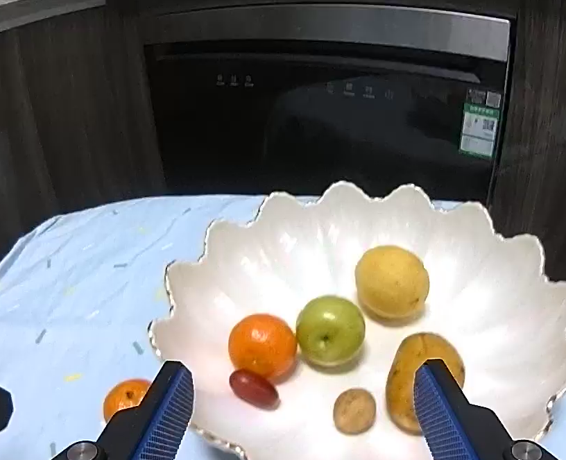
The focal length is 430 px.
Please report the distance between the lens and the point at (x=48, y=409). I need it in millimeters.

266 millimeters

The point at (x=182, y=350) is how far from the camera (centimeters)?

25.8 centimeters

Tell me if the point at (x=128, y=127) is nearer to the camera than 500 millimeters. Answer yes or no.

No

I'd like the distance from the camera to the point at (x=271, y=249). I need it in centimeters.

36.1 centimeters

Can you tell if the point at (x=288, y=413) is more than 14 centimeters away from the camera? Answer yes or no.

Yes

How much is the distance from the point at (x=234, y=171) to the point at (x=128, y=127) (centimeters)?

23.6 centimeters

